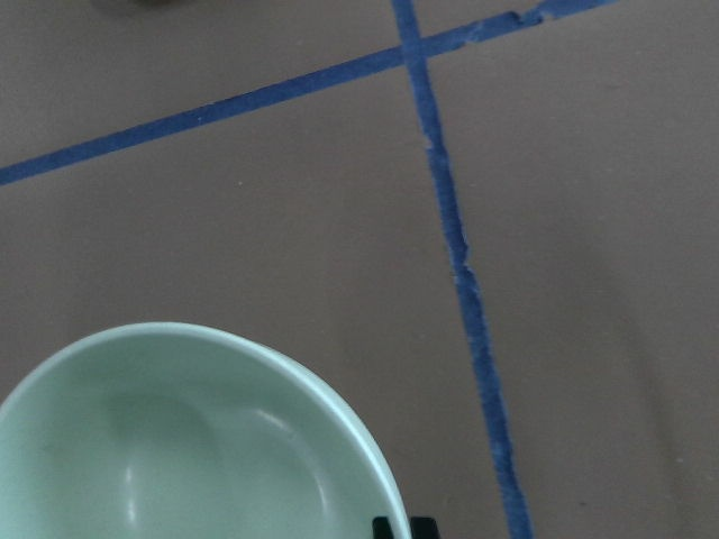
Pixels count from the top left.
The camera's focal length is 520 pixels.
depth of the spot at pixel (17, 109): 298 millimetres
the spot at pixel (346, 380) depth value: 245 millimetres
depth reading for the spot at pixel (151, 408): 198 millimetres
camera range to the spot at pixel (60, 55): 293 millimetres
the spot at pixel (142, 181) distance from the spot at pixel (17, 109): 96 millimetres
the spot at pixel (142, 181) z-depth: 276 millimetres
viewer distance to the spot at pixel (420, 521): 187 millimetres
